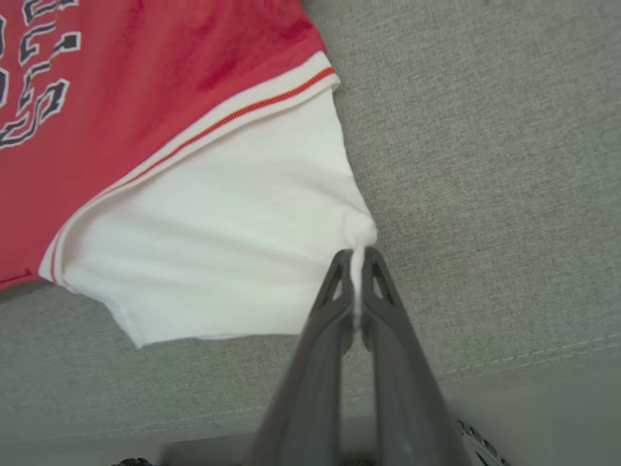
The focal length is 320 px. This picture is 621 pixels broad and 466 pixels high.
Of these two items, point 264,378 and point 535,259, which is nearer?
point 535,259

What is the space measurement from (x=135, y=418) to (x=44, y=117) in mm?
170

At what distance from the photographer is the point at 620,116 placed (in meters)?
0.114

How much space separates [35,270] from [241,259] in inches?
4.76

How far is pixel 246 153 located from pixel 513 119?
0.116 meters

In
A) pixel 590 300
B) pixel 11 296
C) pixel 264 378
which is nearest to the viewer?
pixel 590 300

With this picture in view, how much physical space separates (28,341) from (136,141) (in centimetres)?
13.9

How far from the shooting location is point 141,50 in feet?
0.530

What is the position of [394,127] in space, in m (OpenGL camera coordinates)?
(0.037, 0.047, -0.137)

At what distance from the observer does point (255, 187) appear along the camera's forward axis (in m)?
0.143

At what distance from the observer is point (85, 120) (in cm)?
17.1

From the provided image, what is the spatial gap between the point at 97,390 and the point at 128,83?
16.3cm

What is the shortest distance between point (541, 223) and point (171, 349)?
0.181 m

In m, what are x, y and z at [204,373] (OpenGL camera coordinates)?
(-0.052, -0.070, -0.163)

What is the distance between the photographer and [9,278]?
0.620ft

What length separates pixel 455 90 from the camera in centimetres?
13.1

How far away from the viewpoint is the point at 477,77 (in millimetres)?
129

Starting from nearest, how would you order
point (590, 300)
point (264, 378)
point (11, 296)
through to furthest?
point (590, 300), point (264, 378), point (11, 296)

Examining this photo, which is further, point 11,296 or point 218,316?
point 11,296

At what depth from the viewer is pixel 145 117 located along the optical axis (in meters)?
0.159

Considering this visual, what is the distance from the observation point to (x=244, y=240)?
0.140 meters

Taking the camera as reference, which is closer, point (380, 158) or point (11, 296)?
point (380, 158)

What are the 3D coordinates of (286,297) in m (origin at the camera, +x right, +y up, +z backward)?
(-0.010, -0.027, -0.136)
